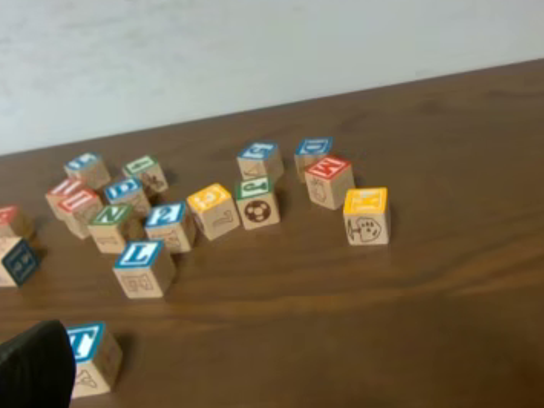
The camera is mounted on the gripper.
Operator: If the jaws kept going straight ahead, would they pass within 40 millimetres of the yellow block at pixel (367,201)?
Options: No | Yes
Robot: No
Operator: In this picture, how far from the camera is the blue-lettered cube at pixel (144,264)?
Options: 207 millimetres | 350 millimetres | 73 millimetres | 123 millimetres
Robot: 350 millimetres
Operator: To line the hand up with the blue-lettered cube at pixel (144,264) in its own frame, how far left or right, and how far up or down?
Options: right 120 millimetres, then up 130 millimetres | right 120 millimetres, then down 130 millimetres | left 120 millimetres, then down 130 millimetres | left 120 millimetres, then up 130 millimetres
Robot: left 120 millimetres, then down 130 millimetres
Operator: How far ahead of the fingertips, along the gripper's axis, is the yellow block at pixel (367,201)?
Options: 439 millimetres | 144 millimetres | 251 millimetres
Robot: 251 millimetres
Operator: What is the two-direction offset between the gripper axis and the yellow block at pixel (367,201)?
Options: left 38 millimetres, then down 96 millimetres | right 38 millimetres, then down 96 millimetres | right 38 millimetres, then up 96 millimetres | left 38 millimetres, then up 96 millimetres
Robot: right 38 millimetres, then down 96 millimetres
